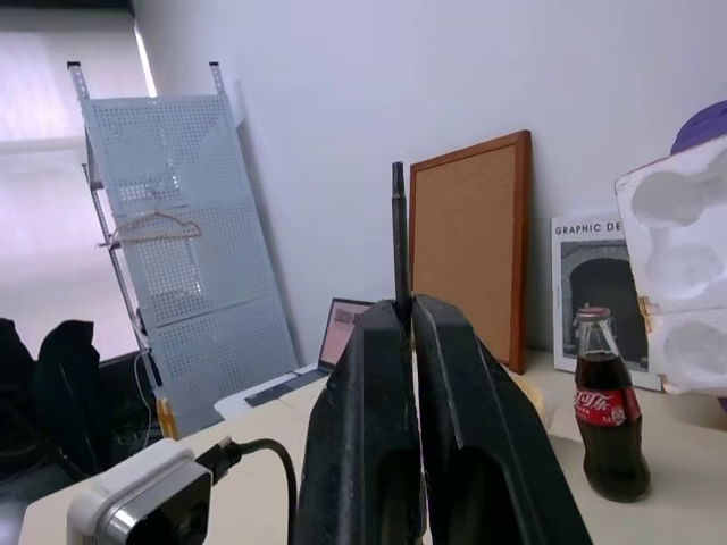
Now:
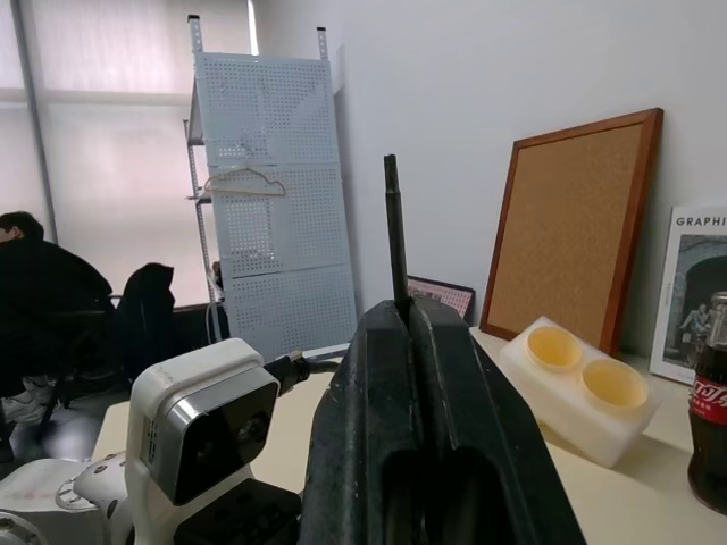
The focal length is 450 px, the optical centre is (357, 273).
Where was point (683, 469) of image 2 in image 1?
[580, 464]
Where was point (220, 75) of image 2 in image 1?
[113, 121]
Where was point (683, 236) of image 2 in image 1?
[562, 244]
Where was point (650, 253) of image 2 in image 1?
[540, 259]
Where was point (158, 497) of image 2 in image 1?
out of view
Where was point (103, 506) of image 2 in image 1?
out of view
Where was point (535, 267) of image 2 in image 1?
[445, 282]
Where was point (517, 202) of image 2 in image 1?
[421, 222]
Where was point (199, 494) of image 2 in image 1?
out of view
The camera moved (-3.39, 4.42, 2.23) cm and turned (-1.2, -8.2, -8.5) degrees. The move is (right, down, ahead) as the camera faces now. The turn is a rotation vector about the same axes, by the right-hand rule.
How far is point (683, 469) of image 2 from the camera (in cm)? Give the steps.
In image 1: (580, 464)
Lens distortion: small
With the camera's turn undone = (580, 464) rotated by (1.2, 8.2, 8.5) degrees = (630, 506)
Parallax in x = 630 − 683 = -53 px
Pixels from centre = 630 − 357 = 273 px
Depth = (focal length × move right − pixels from centre × move ahead) / parallax = (450 × (-3.39) − 273 × 2.23) / (-53) = (-1525.5 − 608.79) / (-53) = -2134.29 / (-53) = 40.3 cm
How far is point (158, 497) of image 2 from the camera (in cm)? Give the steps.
In image 1: out of view, so can't triangulate
Depth ≈ 15.5 cm
